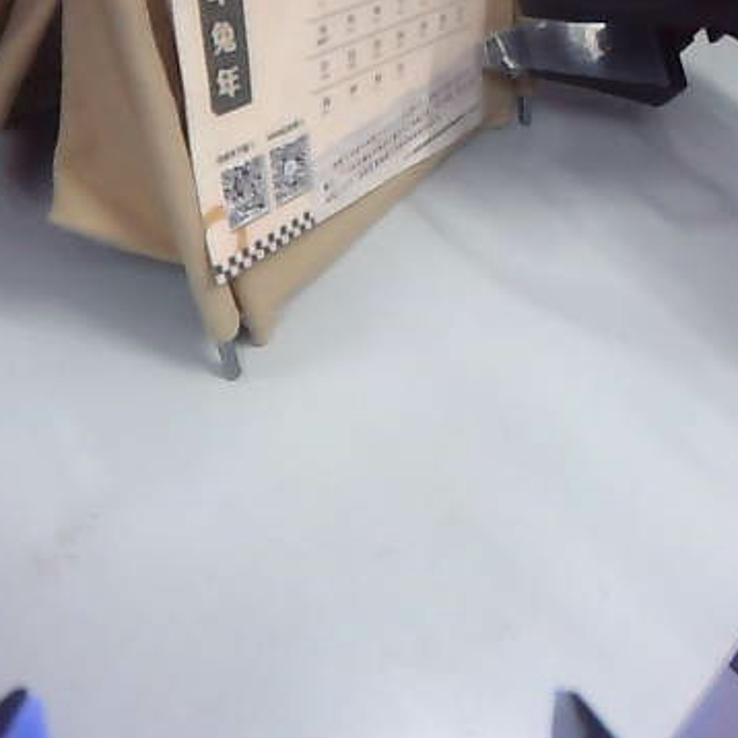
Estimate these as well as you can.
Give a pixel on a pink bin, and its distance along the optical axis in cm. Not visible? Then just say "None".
None
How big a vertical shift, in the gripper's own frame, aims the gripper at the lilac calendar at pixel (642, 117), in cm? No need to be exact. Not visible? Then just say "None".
None
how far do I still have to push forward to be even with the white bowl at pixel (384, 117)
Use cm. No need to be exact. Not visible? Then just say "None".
None
